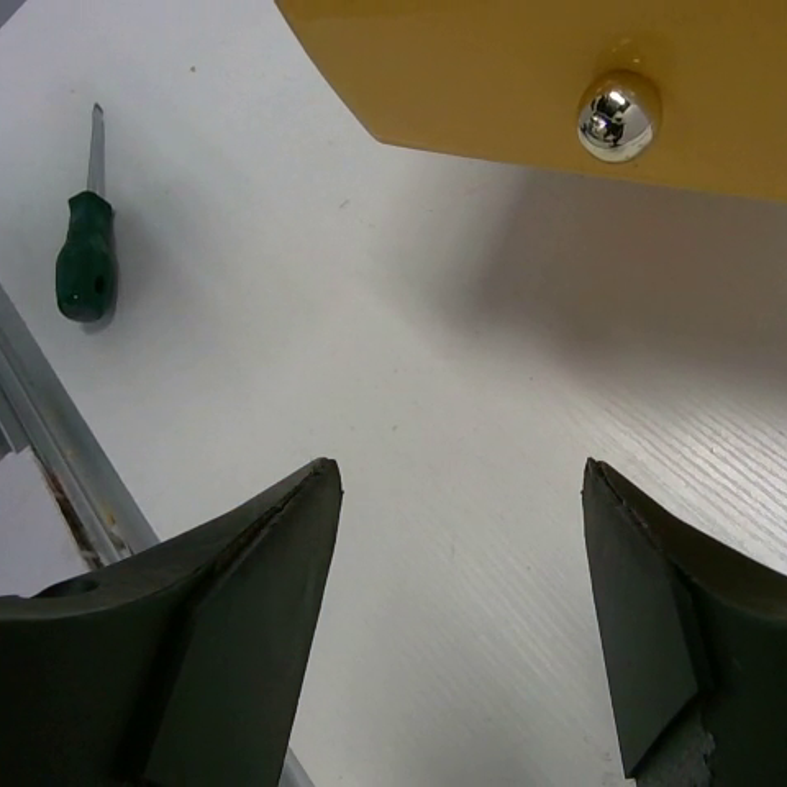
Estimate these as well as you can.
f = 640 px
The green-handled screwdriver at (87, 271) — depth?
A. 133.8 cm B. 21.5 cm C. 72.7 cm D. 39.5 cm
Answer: D.
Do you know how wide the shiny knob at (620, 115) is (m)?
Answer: 0.020 m
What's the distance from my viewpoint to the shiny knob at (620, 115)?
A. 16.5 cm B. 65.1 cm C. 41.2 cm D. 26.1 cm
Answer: A.
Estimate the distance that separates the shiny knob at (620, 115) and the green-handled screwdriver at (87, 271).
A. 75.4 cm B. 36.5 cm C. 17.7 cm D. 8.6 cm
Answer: B.
